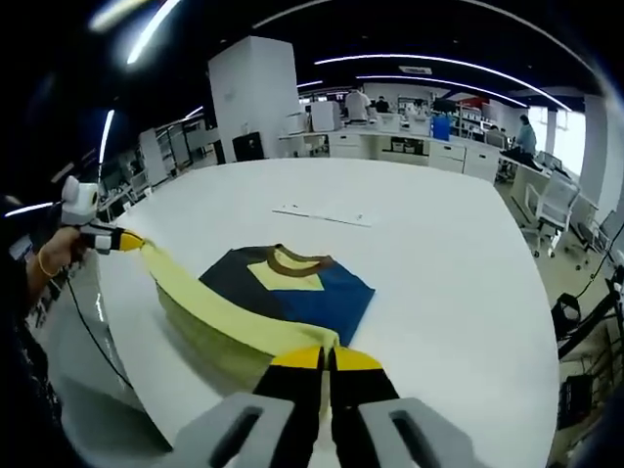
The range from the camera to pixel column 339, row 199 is 62 cm.
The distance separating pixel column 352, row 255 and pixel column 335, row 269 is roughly 6 cm.
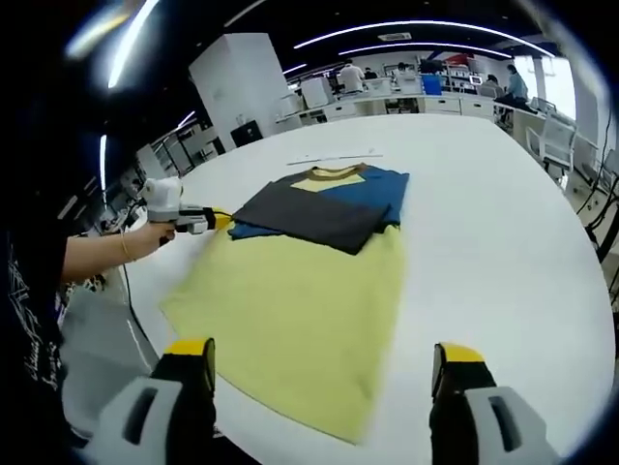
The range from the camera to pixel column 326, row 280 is 23 cm.
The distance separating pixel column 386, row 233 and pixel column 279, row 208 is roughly 21 cm.
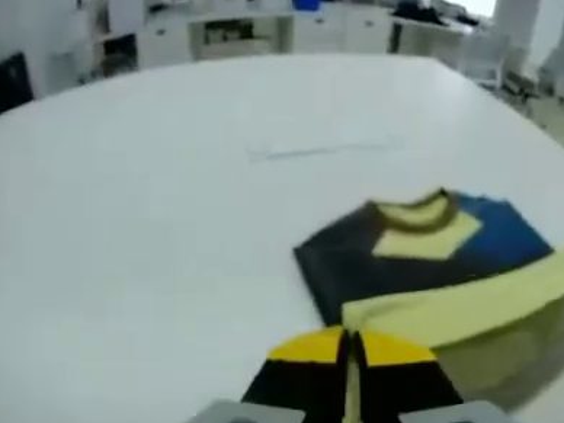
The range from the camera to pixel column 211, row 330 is 27 cm.
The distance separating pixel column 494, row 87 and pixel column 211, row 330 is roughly 271 cm.
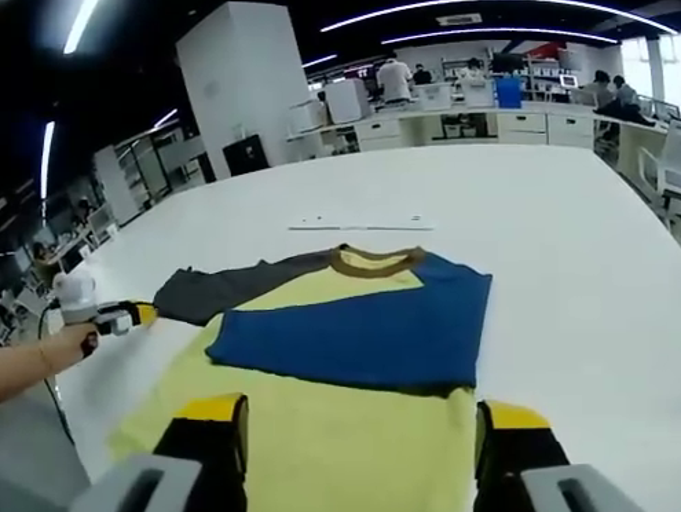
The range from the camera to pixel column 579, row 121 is 141 cm.
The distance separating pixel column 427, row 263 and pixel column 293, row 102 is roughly 318 cm.
